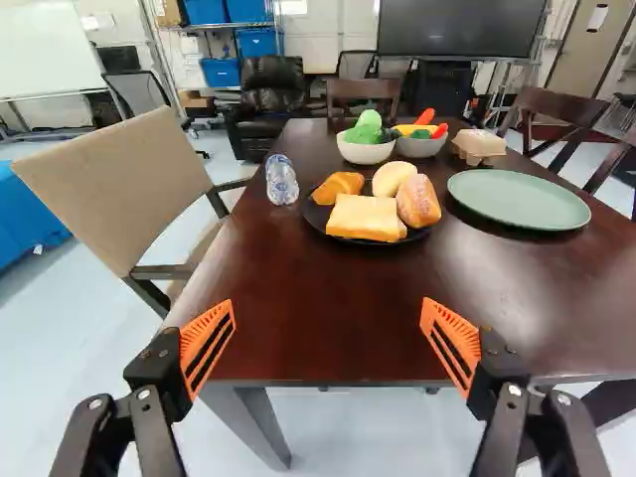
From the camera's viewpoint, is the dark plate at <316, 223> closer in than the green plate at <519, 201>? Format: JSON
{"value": true}
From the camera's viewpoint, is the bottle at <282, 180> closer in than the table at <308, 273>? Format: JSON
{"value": false}
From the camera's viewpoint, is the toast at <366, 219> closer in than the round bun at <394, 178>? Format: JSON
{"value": true}
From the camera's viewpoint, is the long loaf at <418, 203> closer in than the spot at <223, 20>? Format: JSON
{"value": true}
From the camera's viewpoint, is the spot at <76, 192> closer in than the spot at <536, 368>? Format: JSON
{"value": false}
